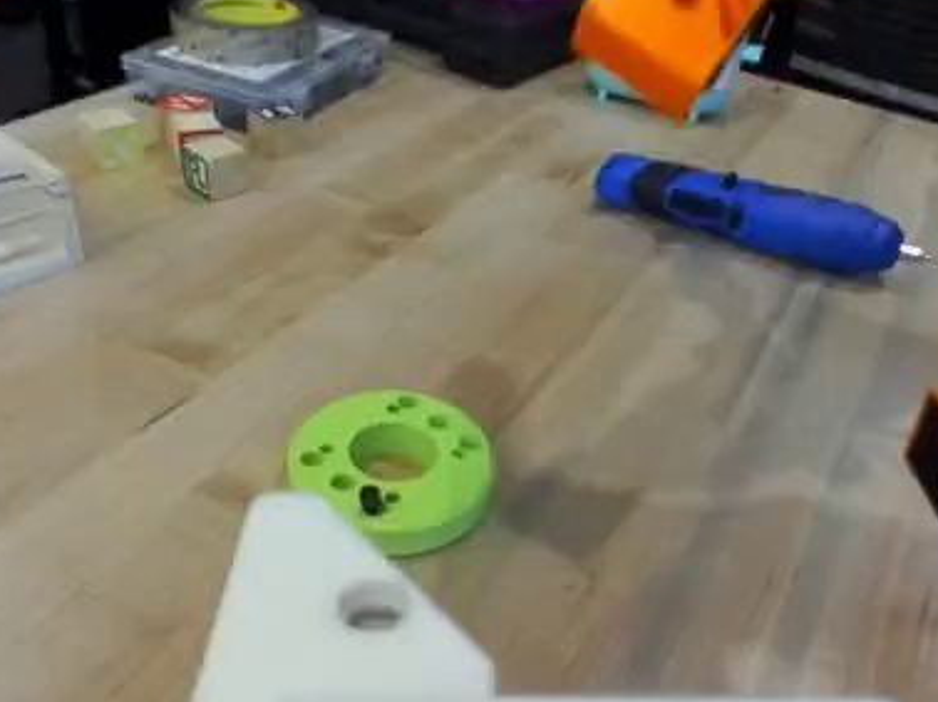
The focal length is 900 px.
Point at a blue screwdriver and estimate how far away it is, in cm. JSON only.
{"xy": [750, 212], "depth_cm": 58.6}
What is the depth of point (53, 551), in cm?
35.0
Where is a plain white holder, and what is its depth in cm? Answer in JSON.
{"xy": [336, 658], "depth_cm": 10.1}
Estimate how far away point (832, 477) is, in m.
0.437
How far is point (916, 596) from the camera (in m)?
0.382
